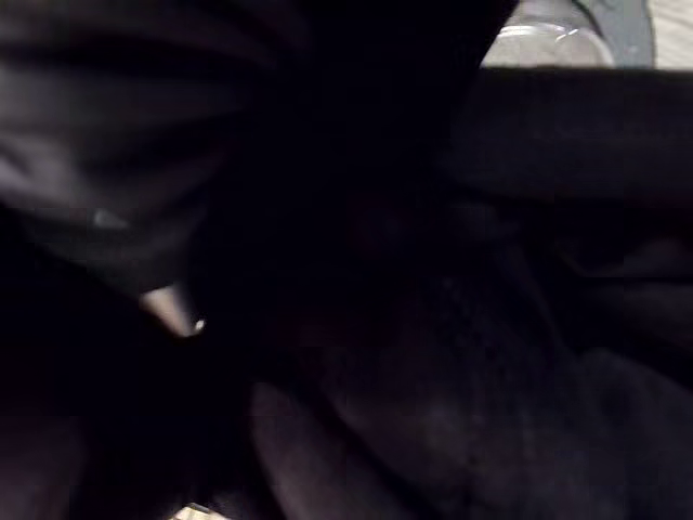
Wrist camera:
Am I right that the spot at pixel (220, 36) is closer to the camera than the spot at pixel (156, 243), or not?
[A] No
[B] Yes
B
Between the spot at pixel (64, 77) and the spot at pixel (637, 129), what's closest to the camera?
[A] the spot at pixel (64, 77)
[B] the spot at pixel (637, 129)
A
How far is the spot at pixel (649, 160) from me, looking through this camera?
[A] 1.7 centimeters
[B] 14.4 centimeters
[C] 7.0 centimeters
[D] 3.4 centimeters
C
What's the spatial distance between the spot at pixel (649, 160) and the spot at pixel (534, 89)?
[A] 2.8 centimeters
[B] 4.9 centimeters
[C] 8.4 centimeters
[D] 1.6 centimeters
A
